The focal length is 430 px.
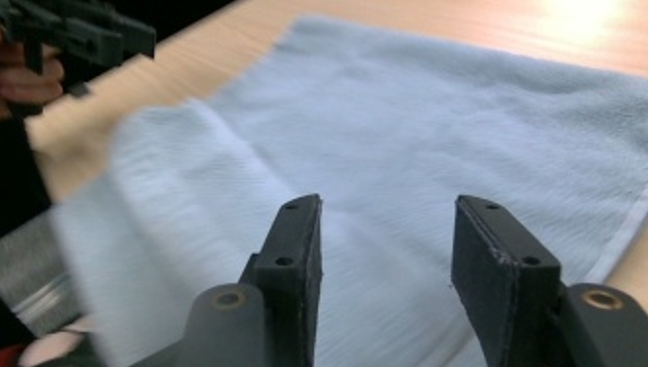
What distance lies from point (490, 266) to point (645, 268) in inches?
6.04

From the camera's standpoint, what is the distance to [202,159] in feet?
1.044

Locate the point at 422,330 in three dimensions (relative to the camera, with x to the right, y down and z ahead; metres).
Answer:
(0.045, 0.068, 0.190)

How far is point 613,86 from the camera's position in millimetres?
244

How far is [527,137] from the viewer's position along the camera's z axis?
0.830ft

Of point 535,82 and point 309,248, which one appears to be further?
point 535,82

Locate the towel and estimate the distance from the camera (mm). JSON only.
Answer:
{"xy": [445, 123], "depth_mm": 286}

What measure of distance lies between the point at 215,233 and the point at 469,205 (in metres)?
0.187

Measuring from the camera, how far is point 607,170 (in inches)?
8.55

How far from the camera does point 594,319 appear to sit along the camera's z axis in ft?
0.195

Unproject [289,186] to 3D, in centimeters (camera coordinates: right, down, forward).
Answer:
(-2.3, 0.2, 29.1)

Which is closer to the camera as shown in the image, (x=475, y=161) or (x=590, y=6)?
(x=475, y=161)

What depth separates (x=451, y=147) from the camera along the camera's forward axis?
27.0 centimetres

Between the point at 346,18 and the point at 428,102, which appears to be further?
the point at 346,18

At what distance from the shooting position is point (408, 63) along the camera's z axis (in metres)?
0.361

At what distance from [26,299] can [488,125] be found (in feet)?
4.979

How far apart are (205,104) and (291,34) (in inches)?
5.08

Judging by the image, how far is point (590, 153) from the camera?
0.753ft
